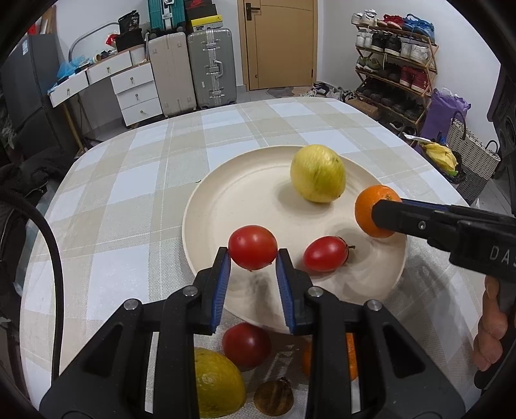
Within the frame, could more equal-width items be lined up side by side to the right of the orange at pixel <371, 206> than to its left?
no

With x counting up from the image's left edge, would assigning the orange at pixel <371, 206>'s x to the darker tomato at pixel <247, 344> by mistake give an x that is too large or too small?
too large

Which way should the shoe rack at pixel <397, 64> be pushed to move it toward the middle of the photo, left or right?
left

